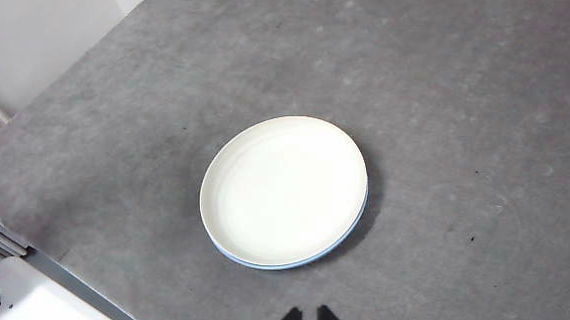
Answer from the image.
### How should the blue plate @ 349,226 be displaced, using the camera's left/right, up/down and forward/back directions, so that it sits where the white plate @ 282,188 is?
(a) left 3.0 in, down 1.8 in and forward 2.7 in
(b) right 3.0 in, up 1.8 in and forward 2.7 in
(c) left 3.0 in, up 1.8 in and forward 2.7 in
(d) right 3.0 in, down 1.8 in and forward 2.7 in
(c) left 3.0 in, up 1.8 in and forward 2.7 in

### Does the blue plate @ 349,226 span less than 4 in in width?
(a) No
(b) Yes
(a) No

